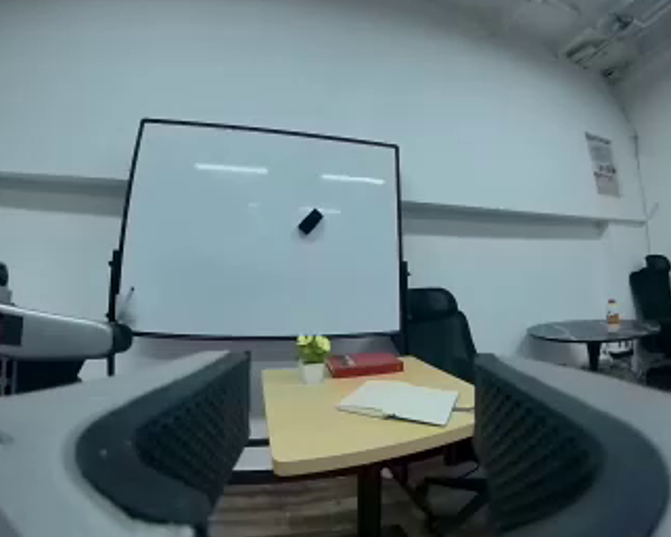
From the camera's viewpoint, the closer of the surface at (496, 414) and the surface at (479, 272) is the surface at (496, 414).
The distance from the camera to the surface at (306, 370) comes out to 1.04 m.
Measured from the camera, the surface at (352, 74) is 1.61 m away.
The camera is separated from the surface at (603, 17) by 1.52 m.
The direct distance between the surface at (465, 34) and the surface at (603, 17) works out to 1.23 m.
